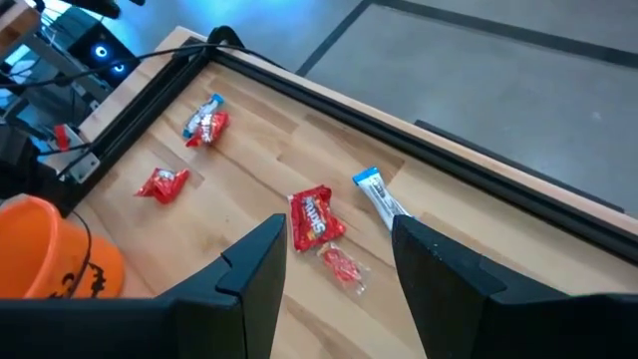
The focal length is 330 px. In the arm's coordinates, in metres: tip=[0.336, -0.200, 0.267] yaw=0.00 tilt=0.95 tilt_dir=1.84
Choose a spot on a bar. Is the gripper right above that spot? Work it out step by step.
Bar: pixel (379, 194)
Where the gripper would land: (422, 326)
Error right in the image ≈ -0.025 m
Error up in the image ≈ 0.140 m
Image right, in the arm's axes = (cos(yaw), sin(yaw)) = (cos(0.00), sin(0.00)) = (1.000, 0.000)
Image up, in the arm's axes = (-sin(yaw), cos(yaw)) = (0.000, 1.000)
Move = error right × image right + error up × image up = -0.025 × (1.000, 0.000) + 0.140 × (0.000, 1.000) = (-0.025, 0.140) m
Goal = tip + move = (0.336, -0.200) + (-0.025, 0.140) = (0.311, -0.060) m
Distance to move = √((-0.025)² + 0.140²) = 0.142 m
Lined up (within 0.02 m)? 0.142 ≥ 0.02, so no
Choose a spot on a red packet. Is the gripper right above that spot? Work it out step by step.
Red packet: pixel (316, 216)
Where the gripper would land: (422, 326)
Error right in the image ≈ -0.102 m
Error up in the image ≈ 0.123 m
Image right, in the arm's axes = (cos(yaw), sin(yaw)) = (cos(0.00), sin(0.00)) = (1.000, 0.000)
Image up, in the arm's axes = (-sin(yaw), cos(yaw)) = (0.000, 1.000)
Move = error right × image right + error up × image up = -0.102 × (1.000, 0.000) + 0.123 × (0.000, 1.000) = (-0.102, 0.123) m
Goal = tip + move = (0.336, -0.200) + (-0.102, 0.123) = (0.234, -0.077) m
Distance to move = √((-0.102)² + 0.123²) = 0.160 m
Lined up (within 0.02 m)? 0.160 ≥ 0.02, so no
